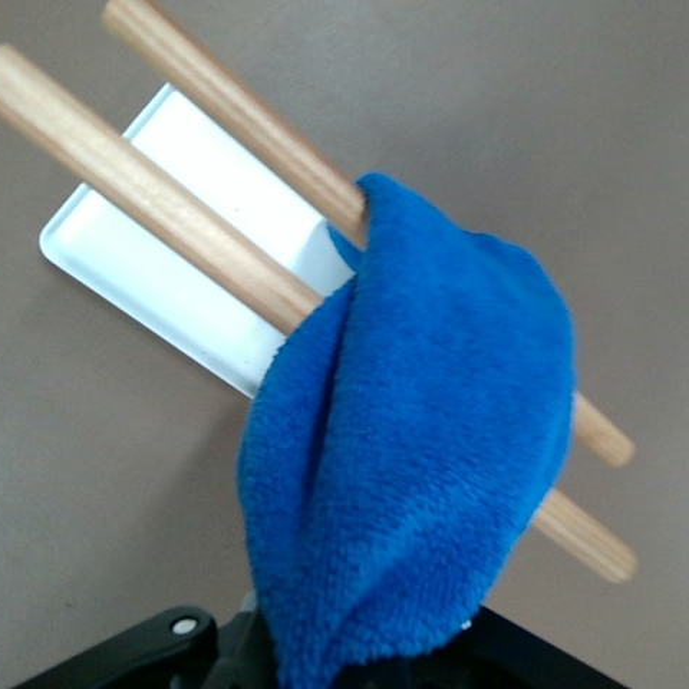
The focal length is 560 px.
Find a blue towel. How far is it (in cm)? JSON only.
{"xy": [404, 448], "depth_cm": 11.7}
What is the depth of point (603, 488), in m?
0.35
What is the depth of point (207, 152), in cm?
26.1
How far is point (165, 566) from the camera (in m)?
0.27
